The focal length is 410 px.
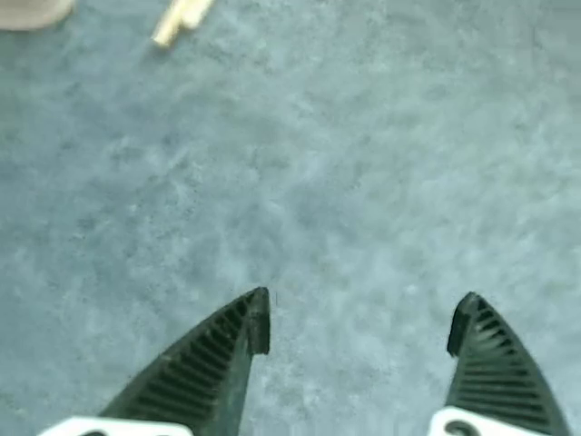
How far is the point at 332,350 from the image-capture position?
159 millimetres

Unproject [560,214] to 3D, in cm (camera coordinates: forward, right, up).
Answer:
(18.3, 11.5, 0.2)

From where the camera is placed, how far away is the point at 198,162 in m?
0.16

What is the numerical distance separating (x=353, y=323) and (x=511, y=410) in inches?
3.35

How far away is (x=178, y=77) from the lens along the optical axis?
0.544 ft

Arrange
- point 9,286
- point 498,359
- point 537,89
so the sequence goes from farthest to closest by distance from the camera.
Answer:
point 537,89 > point 9,286 > point 498,359

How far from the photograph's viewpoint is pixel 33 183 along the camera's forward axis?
0.15 metres

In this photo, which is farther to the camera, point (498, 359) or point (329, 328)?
point (329, 328)

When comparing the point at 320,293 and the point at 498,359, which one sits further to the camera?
the point at 320,293

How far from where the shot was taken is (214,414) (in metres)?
0.08

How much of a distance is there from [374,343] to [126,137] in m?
0.13

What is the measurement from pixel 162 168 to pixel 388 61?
4.23 inches

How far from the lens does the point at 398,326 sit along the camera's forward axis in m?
0.17

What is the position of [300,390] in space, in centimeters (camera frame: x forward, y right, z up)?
(15.5, -0.1, -6.5)

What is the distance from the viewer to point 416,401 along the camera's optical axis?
0.16 meters

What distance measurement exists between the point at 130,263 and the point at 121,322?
21 millimetres

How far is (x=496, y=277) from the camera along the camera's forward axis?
174 mm

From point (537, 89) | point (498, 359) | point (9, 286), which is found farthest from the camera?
point (537, 89)

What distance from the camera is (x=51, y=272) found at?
0.486 feet

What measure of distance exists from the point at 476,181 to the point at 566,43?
8.9 centimetres

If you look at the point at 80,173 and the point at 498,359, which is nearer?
the point at 498,359

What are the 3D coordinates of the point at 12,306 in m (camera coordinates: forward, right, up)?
(0.145, -0.102, -0.031)

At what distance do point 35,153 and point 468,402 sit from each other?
16.3 centimetres
